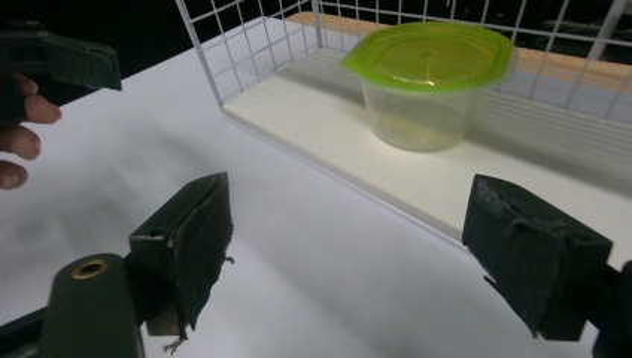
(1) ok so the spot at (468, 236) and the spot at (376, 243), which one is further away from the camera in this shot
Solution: The spot at (376, 243)
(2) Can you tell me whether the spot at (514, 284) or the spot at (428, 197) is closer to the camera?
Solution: The spot at (514, 284)
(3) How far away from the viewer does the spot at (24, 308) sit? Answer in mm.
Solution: 208 mm
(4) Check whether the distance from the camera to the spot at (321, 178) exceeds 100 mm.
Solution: Yes
